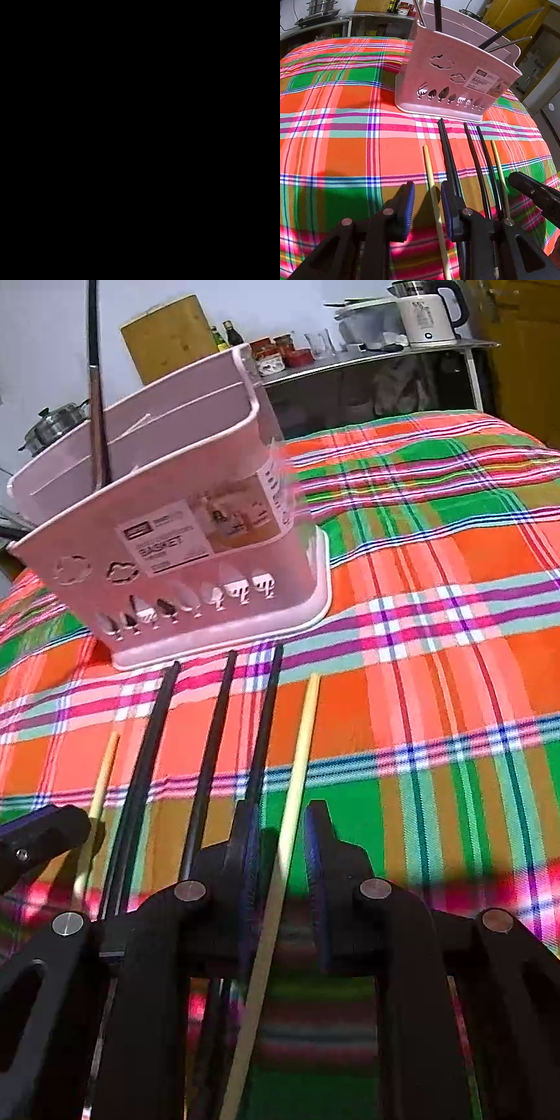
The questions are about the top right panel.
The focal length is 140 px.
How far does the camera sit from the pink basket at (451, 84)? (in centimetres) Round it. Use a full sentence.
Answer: The depth of the pink basket at (451, 84) is 15 cm.
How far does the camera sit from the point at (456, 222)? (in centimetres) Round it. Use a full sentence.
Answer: The depth of the point at (456, 222) is 7 cm.
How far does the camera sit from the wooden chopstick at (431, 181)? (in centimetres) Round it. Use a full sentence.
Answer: The depth of the wooden chopstick at (431, 181) is 13 cm.
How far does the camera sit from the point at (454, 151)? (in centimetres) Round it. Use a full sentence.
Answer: The depth of the point at (454, 151) is 16 cm.
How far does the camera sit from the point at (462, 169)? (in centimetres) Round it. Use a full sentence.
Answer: The depth of the point at (462, 169) is 15 cm.
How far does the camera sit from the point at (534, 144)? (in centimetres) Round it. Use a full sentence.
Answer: The depth of the point at (534, 144) is 23 cm.
